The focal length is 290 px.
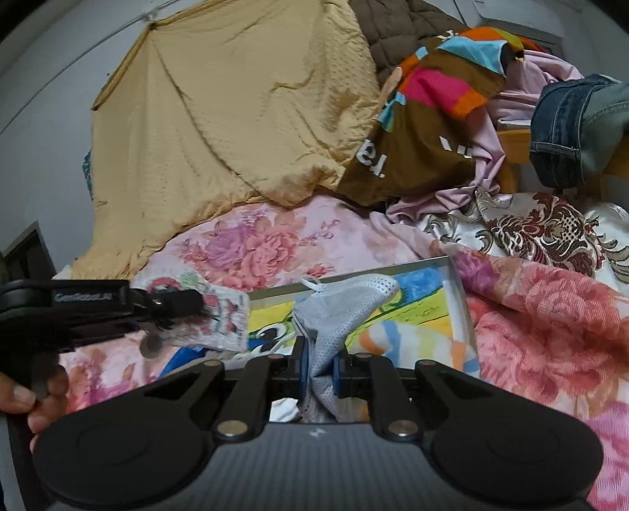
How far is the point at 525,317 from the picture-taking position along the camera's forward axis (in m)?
0.23

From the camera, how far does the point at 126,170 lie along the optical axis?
935mm

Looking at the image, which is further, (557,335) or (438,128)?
(438,128)

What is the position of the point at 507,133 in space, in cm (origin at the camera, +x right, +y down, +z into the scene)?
(31.6, -23.3, 37.1)

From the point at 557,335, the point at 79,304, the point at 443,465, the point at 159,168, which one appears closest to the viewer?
the point at 443,465

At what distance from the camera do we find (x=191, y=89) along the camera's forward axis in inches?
33.90

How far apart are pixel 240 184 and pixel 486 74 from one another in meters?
0.66

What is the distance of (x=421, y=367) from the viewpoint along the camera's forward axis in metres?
0.09

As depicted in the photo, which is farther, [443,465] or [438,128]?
[438,128]

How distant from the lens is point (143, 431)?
0.05m

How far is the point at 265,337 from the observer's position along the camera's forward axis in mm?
409

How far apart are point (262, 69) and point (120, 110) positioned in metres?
0.66

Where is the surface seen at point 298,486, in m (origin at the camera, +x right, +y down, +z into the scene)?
(-0.003, 0.036, 0.039)

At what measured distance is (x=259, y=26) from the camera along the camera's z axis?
0.86 m

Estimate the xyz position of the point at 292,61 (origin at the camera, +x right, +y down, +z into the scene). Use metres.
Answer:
(-0.093, -0.759, 0.849)

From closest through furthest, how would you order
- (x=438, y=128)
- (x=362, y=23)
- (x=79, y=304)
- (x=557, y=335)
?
(x=79, y=304), (x=557, y=335), (x=438, y=128), (x=362, y=23)

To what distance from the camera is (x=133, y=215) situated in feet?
2.82

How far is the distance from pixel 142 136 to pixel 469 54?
1084 millimetres

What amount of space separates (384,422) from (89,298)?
0.14 m

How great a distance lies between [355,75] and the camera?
624 mm

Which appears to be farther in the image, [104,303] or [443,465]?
[104,303]

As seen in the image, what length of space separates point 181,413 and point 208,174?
879mm

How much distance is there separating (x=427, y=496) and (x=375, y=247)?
0.50 meters
